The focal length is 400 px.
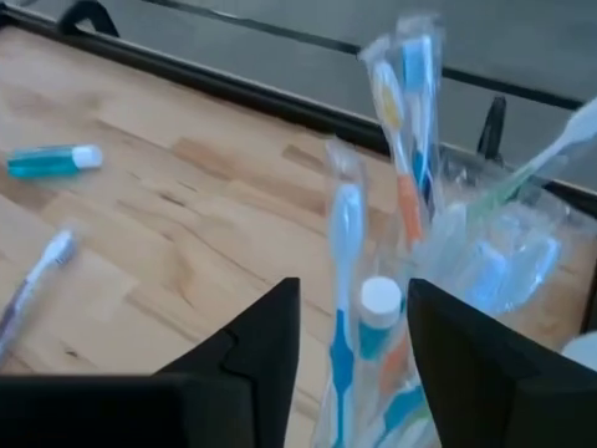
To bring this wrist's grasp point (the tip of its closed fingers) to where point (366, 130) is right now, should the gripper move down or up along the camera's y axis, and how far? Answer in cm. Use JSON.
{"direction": "up", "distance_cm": 11.4}

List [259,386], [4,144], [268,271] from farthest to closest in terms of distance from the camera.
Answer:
[4,144], [268,271], [259,386]

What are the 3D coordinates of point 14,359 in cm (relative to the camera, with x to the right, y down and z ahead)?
(-21.9, 10.4, 31.9)

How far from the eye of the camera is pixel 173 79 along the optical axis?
0.52m

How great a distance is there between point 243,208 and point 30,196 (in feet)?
0.74

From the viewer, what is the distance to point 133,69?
0.55 m

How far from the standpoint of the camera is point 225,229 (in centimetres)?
37.2

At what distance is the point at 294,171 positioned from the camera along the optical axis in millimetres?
407

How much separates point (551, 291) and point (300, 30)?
2280 mm

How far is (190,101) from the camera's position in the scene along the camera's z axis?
19.34 inches

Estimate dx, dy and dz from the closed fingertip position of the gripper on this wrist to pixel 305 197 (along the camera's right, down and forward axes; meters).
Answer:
(-0.008, -0.045, 0.277)

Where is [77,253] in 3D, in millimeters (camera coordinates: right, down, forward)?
(-200, 26, 374)

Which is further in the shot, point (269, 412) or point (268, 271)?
point (268, 271)

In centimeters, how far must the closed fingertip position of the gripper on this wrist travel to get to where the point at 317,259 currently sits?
23.5

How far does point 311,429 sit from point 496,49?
2.20 metres

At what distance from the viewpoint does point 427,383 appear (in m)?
0.09

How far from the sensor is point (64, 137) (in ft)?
1.56

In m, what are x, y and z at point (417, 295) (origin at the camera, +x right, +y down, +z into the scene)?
(0.028, 0.017, 0.095)

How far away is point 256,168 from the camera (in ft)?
1.36

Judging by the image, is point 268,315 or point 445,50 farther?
point 445,50

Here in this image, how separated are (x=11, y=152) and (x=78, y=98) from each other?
10.4 cm

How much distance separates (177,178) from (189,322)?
16.2 cm

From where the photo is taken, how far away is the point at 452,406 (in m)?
0.08

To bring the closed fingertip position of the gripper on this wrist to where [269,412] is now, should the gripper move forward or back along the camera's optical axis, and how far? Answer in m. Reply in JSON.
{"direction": "back", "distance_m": 0.039}

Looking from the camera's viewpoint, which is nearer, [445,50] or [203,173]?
[203,173]

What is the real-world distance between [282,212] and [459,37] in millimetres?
2107

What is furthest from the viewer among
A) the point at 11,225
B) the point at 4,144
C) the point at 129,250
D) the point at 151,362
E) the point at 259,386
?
the point at 4,144
